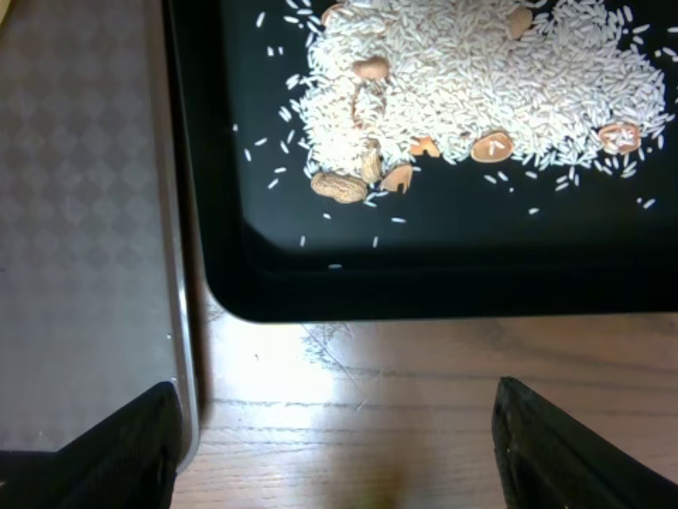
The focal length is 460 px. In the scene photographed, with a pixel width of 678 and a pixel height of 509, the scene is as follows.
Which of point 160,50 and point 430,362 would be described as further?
point 430,362

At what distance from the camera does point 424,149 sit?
0.22 meters

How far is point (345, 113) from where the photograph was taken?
0.22 meters

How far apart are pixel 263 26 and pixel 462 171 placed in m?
0.12

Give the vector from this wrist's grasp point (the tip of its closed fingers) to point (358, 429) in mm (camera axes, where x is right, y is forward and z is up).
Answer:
(14, 182, -71)

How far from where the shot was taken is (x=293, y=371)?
0.871 ft

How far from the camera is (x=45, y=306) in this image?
0.25 metres

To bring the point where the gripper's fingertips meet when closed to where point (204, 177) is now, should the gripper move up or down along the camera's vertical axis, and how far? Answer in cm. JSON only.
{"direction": "up", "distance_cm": 6.9}

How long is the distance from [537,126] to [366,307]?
11.7 centimetres

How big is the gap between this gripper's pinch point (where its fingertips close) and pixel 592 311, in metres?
0.16

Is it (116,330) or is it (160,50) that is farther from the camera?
(116,330)

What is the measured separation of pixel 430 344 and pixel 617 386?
111 mm

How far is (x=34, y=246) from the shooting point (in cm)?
24.1

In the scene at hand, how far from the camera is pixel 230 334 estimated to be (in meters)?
0.26

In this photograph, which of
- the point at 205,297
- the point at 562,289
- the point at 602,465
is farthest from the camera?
the point at 205,297

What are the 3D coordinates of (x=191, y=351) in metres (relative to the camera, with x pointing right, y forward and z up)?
(-0.083, 0.254, -0.054)

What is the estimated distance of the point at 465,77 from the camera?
21.0cm

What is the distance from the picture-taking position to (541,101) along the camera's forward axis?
0.21m

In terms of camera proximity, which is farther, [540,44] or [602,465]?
[540,44]

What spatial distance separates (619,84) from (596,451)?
204 millimetres

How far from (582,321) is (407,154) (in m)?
0.13

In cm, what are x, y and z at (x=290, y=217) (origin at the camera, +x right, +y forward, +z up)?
(-2.5, 23.5, 1.9)

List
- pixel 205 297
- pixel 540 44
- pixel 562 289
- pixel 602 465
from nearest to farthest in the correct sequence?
pixel 602 465 → pixel 540 44 → pixel 562 289 → pixel 205 297

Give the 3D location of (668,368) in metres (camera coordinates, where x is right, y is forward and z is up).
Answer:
(0.185, 0.260, -0.064)

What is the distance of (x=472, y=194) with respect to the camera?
22.9cm

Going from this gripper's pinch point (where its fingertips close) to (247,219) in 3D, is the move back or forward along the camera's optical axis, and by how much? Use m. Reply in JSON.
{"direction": "forward", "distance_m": 0.141}

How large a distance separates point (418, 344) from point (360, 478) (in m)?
0.10
